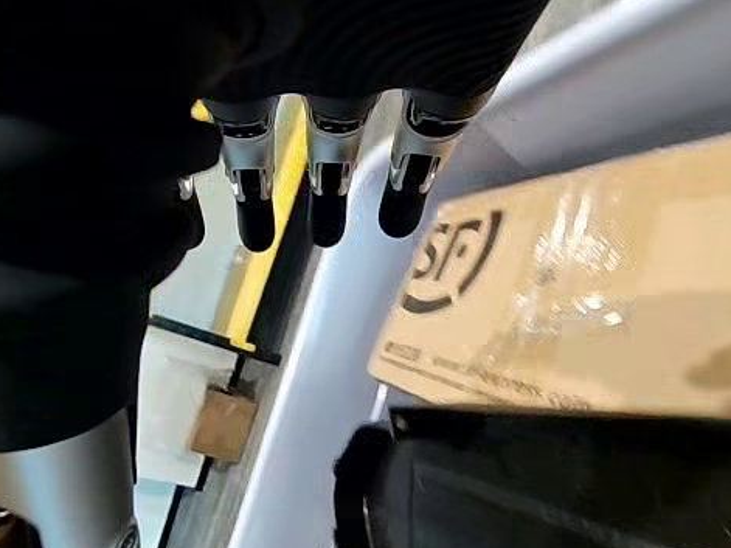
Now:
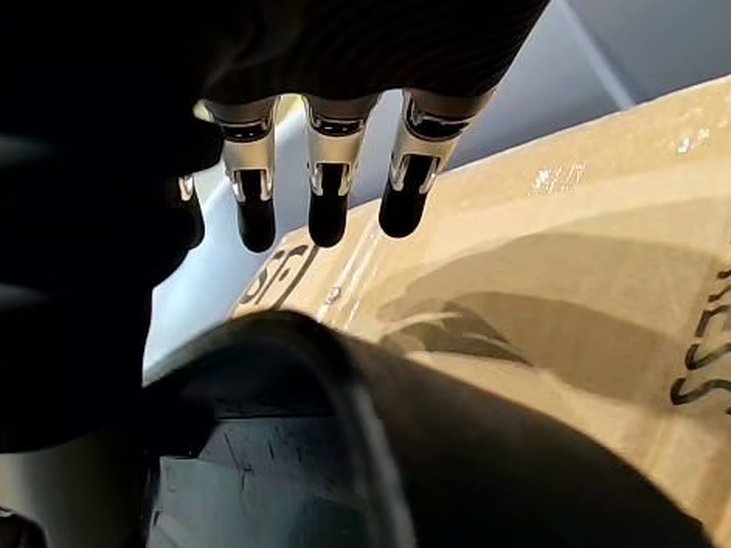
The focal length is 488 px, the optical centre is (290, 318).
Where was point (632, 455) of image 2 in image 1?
out of view
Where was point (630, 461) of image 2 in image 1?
out of view
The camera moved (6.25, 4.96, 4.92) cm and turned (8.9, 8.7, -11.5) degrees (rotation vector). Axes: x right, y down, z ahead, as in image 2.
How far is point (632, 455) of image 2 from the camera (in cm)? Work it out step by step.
Same point in image 1: out of view, so can't triangulate
Depth ≈ 10.0 cm
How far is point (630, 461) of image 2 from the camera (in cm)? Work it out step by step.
Same point in image 1: out of view, so can't triangulate
Depth ≈ 9.8 cm
